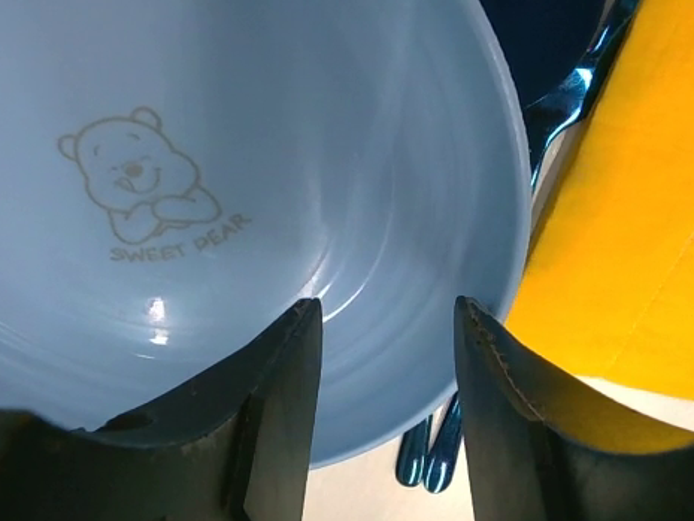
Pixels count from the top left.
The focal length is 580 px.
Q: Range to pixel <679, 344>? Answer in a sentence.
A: The depth is 176 millimeters.
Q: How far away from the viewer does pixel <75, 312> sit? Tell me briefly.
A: Depth: 191 millimeters.
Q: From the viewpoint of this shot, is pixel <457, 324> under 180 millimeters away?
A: yes
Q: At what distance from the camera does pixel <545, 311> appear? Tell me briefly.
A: Looks like 174 millimeters.
